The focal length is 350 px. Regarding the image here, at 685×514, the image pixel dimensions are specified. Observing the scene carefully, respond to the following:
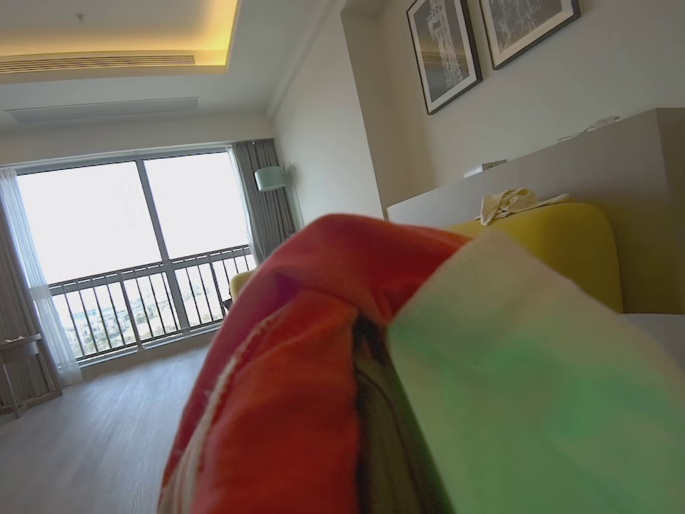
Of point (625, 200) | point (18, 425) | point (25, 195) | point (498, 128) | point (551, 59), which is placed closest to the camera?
point (625, 200)

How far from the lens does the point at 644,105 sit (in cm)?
114.4

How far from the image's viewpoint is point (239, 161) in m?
3.666

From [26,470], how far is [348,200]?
2.334 metres

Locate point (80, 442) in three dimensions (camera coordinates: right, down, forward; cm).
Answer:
(-134.8, 95.6, 178.9)

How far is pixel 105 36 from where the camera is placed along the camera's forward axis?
2.354 m

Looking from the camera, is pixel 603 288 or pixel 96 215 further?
pixel 96 215

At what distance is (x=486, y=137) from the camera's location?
70.04 inches

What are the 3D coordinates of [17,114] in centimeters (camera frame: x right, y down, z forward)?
(-258.7, -113.5, 272.6)

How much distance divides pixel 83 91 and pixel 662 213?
352.7 cm

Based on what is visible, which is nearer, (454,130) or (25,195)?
(454,130)

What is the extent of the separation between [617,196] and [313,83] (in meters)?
2.314

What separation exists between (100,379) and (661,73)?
3.986 metres

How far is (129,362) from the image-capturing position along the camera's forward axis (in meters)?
3.227

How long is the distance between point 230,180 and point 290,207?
0.691m

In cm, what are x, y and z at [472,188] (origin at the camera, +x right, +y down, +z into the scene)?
(57.0, -30.0, 155.4)

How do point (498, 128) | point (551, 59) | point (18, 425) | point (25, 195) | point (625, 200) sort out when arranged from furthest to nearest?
point (25, 195)
point (18, 425)
point (498, 128)
point (551, 59)
point (625, 200)

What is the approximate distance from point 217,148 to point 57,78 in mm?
1444

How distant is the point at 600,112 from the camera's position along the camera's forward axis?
1284 millimetres

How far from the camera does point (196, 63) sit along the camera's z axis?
276.1 centimetres

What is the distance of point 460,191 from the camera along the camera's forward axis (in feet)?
5.331

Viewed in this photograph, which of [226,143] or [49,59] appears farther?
[226,143]

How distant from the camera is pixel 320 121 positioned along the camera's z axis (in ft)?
9.161
